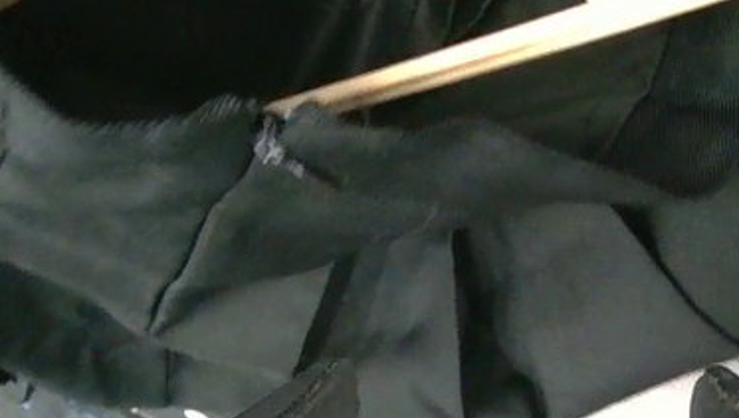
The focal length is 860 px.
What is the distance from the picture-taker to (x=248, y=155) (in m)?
0.205

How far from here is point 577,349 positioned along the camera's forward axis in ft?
0.914

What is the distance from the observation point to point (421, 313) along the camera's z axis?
0.924 ft

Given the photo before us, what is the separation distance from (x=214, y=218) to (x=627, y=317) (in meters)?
0.133

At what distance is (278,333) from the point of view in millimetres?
279

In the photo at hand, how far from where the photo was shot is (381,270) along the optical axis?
28.2 centimetres

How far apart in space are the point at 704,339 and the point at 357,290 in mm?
113

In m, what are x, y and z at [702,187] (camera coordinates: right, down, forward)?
(0.099, -0.007, 0.243)

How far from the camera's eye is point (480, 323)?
0.293m

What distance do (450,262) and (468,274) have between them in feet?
0.044

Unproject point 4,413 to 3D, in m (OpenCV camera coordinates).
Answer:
(-0.195, 0.113, 0.504)

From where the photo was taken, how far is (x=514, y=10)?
27.6cm

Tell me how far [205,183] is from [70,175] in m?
0.027

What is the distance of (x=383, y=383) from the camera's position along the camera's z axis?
29.3cm

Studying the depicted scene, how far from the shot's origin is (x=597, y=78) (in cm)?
25.5

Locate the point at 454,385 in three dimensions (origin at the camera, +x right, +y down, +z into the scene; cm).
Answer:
(2.9, 6.0, 28.7)

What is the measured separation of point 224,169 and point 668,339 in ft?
0.491
